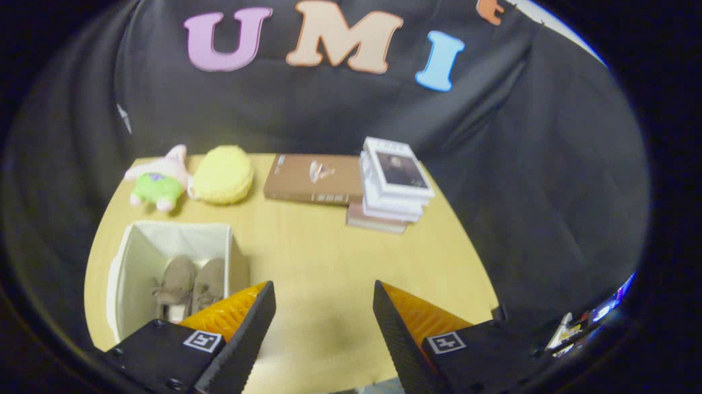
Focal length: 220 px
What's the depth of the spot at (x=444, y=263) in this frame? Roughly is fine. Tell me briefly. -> Maybe 54 cm.
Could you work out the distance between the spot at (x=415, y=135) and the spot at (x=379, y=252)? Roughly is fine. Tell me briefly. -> That's roughly 65 cm.
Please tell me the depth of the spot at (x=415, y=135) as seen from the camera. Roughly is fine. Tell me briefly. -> Its depth is about 92 cm.
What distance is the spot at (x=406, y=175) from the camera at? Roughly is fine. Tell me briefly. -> Maybe 62 cm.
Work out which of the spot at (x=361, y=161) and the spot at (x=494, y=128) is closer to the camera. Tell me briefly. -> The spot at (x=361, y=161) sits closer.
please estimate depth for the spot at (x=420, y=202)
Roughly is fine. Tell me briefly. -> 59 cm or so.
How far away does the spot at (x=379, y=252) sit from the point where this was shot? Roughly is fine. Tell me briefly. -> Roughly 53 cm from the viewpoint.
